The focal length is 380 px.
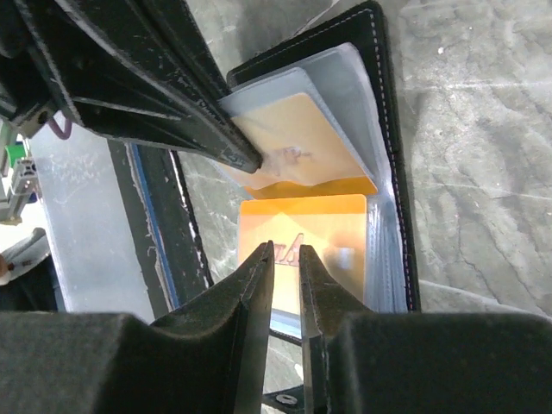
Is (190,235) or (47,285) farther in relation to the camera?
(47,285)

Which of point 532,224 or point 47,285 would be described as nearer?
point 532,224

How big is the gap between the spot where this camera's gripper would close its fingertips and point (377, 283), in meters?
0.039

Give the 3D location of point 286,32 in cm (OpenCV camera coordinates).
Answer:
(0.6, -8.6, 18.4)

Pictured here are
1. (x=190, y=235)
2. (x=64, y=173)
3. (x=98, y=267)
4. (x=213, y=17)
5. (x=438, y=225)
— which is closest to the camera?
(x=438, y=225)

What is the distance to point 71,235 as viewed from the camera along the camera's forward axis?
570 mm

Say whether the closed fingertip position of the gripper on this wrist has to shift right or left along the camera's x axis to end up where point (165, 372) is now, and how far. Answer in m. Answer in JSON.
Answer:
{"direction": "left", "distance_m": 0.016}

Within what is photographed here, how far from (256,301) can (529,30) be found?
114mm

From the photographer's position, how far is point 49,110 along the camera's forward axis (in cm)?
16.2

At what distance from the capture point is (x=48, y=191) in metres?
0.642

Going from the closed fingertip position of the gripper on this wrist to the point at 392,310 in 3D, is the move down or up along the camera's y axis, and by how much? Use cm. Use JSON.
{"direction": "down", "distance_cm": 2.5}

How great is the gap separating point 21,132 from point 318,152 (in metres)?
0.122

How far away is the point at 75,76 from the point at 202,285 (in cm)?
18.6

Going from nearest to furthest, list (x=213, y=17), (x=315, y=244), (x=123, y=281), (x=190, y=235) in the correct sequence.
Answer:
(x=315, y=244), (x=213, y=17), (x=190, y=235), (x=123, y=281)

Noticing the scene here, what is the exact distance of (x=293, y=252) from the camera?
0.178 meters

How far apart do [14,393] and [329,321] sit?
0.174 ft

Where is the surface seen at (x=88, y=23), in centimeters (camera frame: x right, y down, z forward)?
(-5.6, -5.5, 11.5)

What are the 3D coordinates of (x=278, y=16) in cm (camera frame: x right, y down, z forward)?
(0.1, -9.5, 18.6)

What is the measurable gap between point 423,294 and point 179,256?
215 millimetres

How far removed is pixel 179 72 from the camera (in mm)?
140

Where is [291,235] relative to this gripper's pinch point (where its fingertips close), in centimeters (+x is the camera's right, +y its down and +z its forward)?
(0.4, -0.5, 2.9)

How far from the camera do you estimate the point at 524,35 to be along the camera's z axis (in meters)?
0.110

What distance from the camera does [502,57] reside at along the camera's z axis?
0.115 meters

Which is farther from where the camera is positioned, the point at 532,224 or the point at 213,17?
the point at 213,17

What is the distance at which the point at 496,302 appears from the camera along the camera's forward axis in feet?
0.426

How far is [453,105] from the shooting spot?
0.129m

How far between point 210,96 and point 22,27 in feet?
0.205
